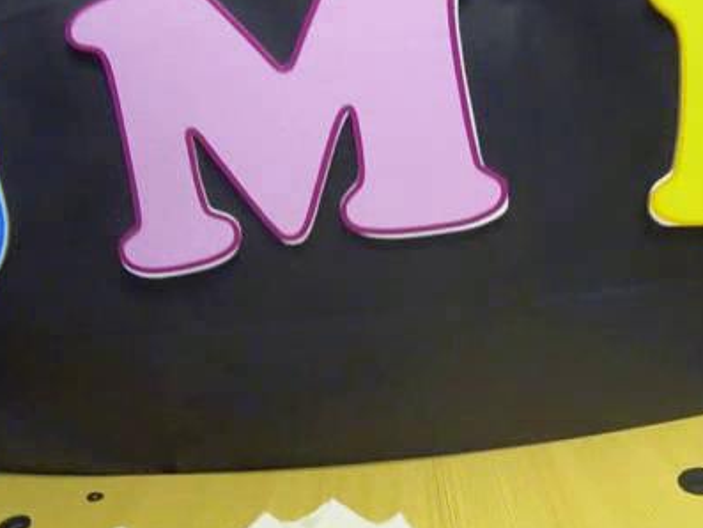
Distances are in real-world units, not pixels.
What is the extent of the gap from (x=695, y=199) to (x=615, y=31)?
212 millimetres

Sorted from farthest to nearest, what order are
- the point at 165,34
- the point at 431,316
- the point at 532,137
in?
the point at 431,316 → the point at 532,137 → the point at 165,34

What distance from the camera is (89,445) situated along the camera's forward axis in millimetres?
635

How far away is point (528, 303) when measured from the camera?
1.845 ft

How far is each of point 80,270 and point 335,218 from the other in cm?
25.8

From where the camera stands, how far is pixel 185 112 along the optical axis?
47.1cm

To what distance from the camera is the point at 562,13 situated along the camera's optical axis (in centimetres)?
46.5

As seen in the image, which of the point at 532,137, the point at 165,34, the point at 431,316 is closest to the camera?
the point at 165,34

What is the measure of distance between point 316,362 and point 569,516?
0.33 m

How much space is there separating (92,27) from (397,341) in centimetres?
46.0

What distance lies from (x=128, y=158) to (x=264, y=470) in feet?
1.50

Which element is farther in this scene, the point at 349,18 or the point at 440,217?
the point at 440,217

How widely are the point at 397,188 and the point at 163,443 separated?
44.1 cm

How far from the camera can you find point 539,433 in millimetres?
636

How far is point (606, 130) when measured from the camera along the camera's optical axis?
50.0cm

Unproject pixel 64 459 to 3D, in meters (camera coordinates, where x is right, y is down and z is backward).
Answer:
(-0.383, 0.286, -0.644)

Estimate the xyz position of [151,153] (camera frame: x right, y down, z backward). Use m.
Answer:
(-0.177, -0.117, -0.480)

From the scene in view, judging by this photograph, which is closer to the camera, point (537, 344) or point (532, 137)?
point (532, 137)

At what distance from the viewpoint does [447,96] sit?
0.48m

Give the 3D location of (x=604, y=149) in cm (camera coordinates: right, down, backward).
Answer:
(24.5, -13.2, -50.7)

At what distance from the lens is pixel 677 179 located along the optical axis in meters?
0.52

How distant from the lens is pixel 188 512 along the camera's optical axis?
59.3 centimetres

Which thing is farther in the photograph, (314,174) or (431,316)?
(431,316)
